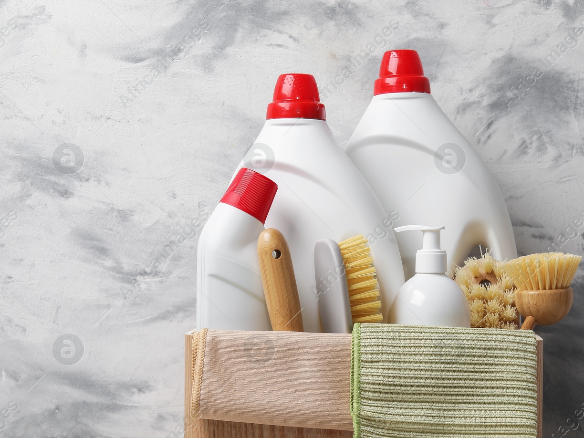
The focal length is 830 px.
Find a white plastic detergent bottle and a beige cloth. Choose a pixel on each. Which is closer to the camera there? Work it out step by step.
White plastic detergent bottle: at (318, 191), depth: about 87.4 cm
Beige cloth: at (272, 378), depth: about 78.9 cm
Compare the depths: 78.9 < 87.4
Closer: beige cloth
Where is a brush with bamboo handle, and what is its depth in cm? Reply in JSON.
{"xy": [278, 282], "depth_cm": 81.5}
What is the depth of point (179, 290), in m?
1.02
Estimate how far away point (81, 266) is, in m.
1.01
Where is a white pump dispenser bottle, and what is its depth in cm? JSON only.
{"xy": [431, 287], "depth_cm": 82.7}
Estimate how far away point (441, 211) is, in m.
0.93
